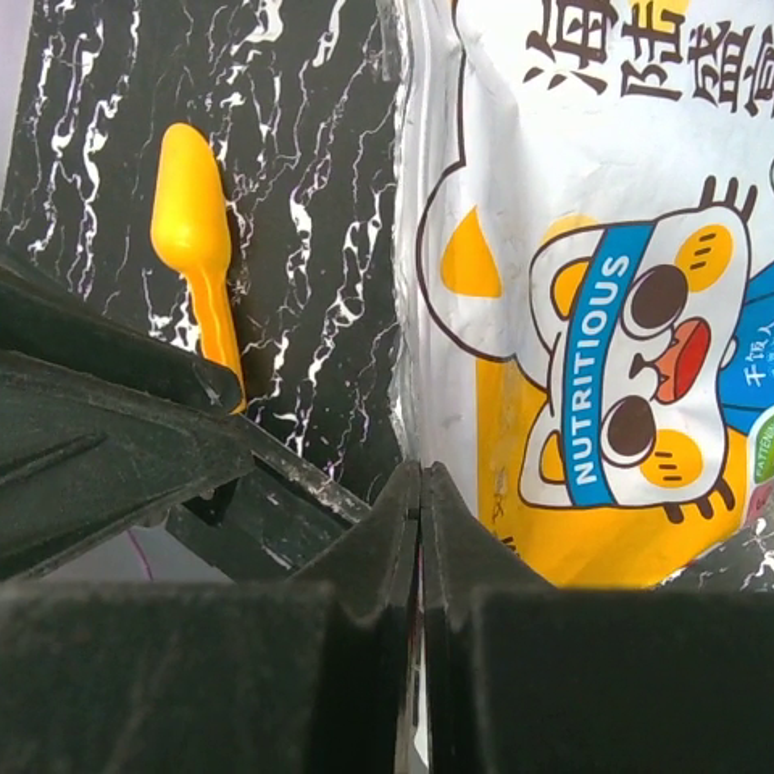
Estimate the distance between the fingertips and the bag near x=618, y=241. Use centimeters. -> About 9.7 cm straight-line.
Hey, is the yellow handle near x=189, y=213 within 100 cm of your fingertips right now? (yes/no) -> Yes.
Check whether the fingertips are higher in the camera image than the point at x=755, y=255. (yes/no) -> No.
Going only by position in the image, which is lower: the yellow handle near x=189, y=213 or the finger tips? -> The finger tips are lower in the image.
